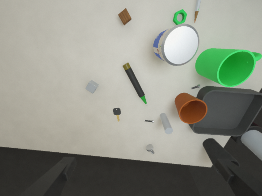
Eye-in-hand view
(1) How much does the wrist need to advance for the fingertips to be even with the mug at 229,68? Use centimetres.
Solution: Still 26.3 centimetres.
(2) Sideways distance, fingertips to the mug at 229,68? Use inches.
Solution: About 9.0 inches to the right, I think.
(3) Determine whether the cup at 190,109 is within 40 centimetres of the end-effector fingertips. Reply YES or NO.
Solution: YES
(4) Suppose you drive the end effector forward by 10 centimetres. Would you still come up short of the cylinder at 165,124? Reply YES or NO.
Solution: YES
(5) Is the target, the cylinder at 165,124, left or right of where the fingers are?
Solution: Right, that's it.
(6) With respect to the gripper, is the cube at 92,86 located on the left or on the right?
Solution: Left, I think.
